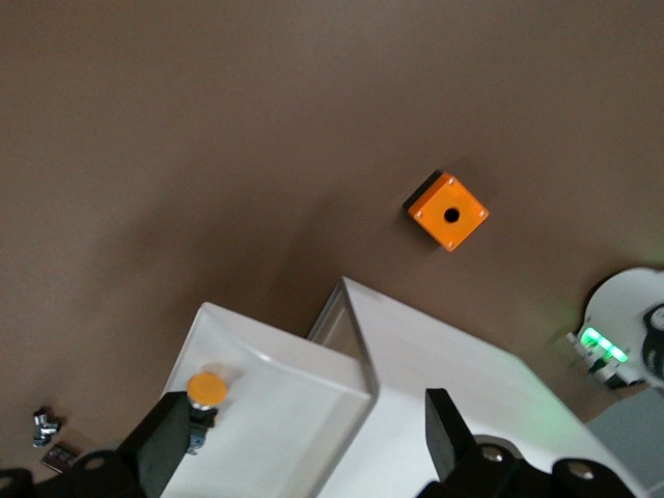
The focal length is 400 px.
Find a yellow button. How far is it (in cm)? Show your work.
Location: (205, 389)
Endpoints: (188, 389), (227, 389)
Size in the image = 227 − 188 = 39 px
Real size ≈ 3.4 cm
Depth = focal length × real size / size in the image = 400 × 3.4 / 39 = 34.9 cm
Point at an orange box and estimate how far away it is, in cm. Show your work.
Location: (446, 210)
Endpoints: (426, 229), (466, 189)
Size in the image = √((466 − 426)² + (229 − 189)²) = 57 px
Real size ≈ 7.5 cm
Depth = focal length × real size / size in the image = 400 × 7.5 / 57 = 52.6 cm
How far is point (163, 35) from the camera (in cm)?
49.2
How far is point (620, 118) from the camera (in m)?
0.578
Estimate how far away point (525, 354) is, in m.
0.718
